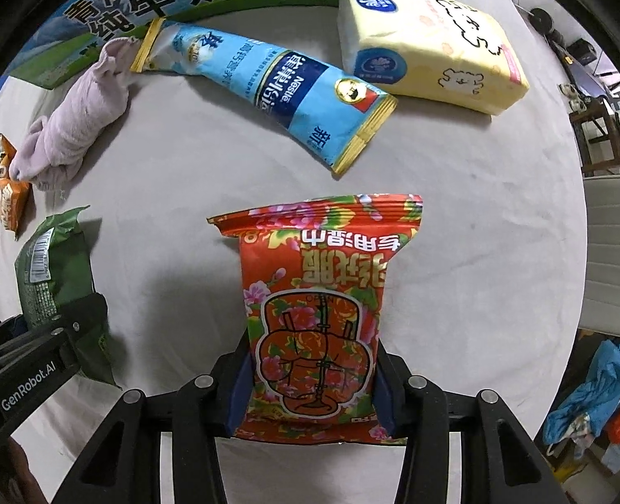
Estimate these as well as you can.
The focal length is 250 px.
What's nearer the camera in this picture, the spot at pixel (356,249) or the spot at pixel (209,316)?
The spot at pixel (356,249)
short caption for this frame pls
Gripper around a red floral packet
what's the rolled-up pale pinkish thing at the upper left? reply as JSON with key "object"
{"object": "rolled-up cloth or sock"}
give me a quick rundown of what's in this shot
A black gripper is positioned around a packet on a table with a pale cover. Around it are a blue tube-shaped packet, a pale yellow pack, a dark green packet, an orange wrapper and a rolled pinkish cloth. Some furniture and a blue bag or cloth are visible off the table on the right.
